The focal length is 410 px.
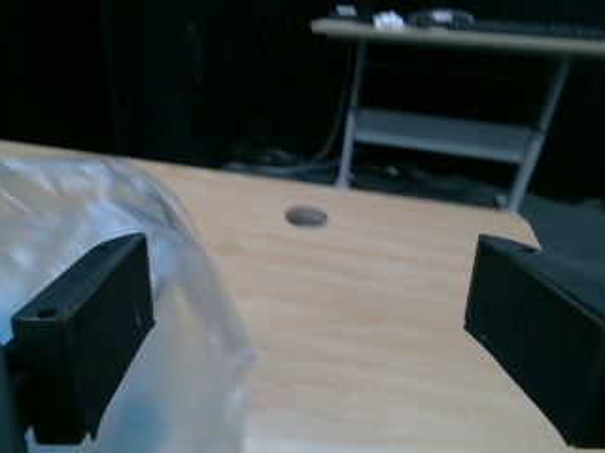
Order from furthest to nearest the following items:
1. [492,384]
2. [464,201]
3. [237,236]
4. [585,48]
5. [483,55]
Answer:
[464,201] → [483,55] → [585,48] → [237,236] → [492,384]

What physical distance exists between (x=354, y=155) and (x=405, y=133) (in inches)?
13.97

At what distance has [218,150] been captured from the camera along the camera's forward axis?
6.448 feet

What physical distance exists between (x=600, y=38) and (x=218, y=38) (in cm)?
134.4

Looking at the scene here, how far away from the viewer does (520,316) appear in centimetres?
8.2

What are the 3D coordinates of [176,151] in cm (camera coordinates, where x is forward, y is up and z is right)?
(163.5, 30.4, -51.2)

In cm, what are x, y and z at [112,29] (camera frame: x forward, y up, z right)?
(136.6, 68.3, -65.7)

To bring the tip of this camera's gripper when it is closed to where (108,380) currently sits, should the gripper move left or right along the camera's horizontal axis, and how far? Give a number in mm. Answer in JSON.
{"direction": "left", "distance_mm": 36}

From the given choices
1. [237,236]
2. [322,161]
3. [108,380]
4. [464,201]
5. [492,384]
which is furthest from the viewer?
[322,161]

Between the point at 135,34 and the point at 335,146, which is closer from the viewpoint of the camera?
the point at 135,34

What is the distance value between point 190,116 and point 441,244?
4.489ft

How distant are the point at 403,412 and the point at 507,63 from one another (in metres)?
1.798

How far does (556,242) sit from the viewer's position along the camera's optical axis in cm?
168.6

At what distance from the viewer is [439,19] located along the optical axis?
4.999 feet

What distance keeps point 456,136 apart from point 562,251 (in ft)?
1.968

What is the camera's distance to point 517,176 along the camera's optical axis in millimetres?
1754

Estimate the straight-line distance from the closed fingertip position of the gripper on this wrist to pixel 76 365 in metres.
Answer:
0.064

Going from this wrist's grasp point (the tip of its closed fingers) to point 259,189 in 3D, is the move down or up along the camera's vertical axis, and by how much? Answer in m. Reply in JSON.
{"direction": "up", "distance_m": 0.054}

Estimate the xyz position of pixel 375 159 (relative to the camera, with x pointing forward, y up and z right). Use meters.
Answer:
(2.181, 0.352, 0.375)

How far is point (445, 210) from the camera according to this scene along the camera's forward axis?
50.6 cm

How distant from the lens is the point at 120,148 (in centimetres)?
158.5

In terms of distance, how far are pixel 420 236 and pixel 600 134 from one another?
1.801 meters

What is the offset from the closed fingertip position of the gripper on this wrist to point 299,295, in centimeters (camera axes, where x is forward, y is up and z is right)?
(24.5, -5.3, -0.4)

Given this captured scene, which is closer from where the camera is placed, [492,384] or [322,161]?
[492,384]

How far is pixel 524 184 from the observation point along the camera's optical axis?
1.742m

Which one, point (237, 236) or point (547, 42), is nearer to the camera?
point (237, 236)

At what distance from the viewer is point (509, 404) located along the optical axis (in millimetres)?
280
